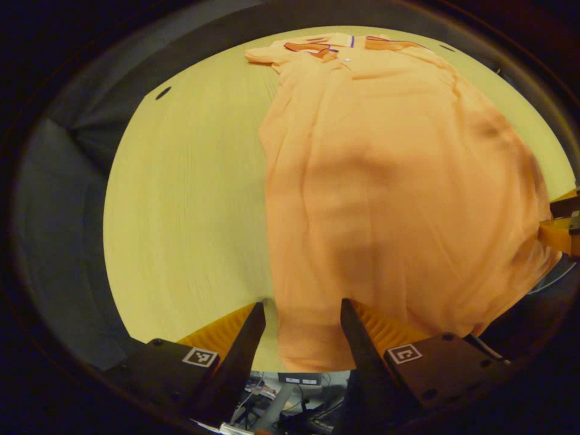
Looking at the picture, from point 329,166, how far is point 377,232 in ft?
0.263

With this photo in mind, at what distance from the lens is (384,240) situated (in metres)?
0.148

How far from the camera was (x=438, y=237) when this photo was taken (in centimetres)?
13.3

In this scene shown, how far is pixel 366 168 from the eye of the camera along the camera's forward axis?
0.530ft

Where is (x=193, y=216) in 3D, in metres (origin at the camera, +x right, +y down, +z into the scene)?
(-0.109, -0.002, 0.199)

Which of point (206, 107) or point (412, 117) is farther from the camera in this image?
point (206, 107)

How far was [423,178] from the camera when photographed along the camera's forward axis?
14.5 cm

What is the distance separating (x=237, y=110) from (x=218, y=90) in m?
0.106

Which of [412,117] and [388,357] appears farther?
[412,117]

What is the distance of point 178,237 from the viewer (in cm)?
20.0

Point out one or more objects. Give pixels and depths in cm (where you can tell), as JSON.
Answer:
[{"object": "orange shirt", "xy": [393, 181], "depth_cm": 15.3}, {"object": "dark booth wall", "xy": [60, 199]}, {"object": "light wooden table", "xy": [188, 199], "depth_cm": 20.6}]

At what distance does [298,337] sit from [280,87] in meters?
0.333

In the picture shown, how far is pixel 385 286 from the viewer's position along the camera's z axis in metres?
0.141

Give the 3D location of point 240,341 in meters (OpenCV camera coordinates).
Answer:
(-0.031, 0.083, 0.090)

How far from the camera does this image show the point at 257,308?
138mm

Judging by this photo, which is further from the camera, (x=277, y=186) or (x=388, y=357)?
(x=277, y=186)

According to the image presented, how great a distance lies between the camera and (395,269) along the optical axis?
142 mm

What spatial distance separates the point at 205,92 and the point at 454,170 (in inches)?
16.17
